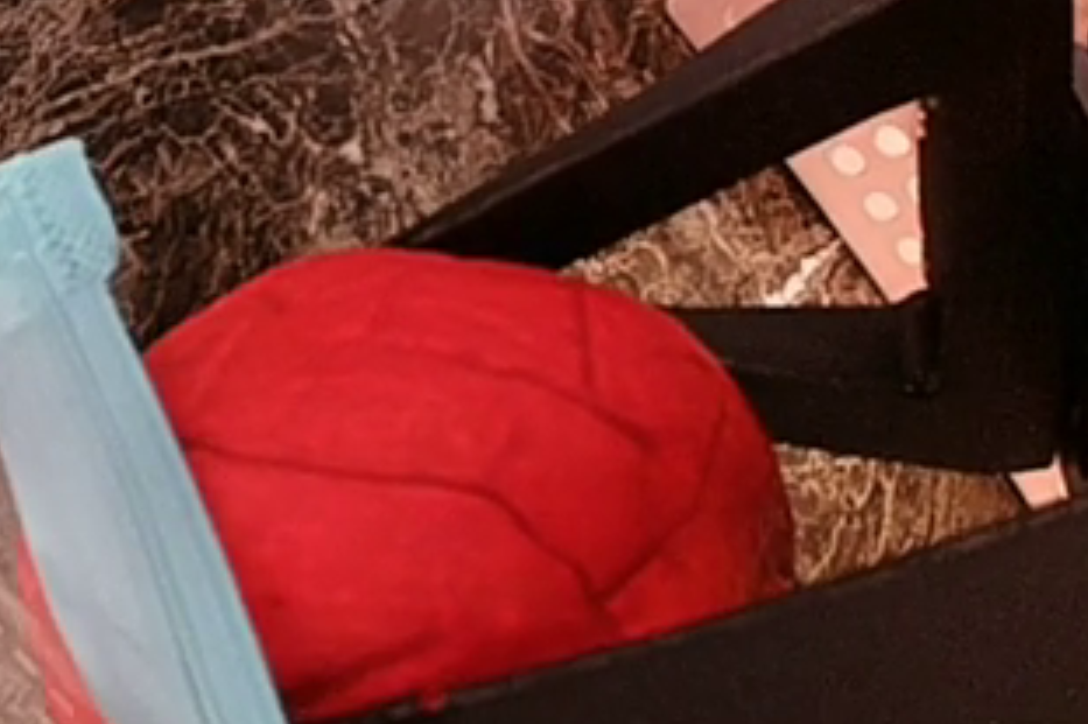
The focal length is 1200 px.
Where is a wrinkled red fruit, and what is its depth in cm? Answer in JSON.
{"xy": [474, 473], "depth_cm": 8.0}
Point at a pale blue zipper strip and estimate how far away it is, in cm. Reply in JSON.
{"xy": [15, 246], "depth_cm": 9.2}
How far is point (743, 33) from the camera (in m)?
0.105
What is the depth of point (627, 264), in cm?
27.2
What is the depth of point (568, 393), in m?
0.084
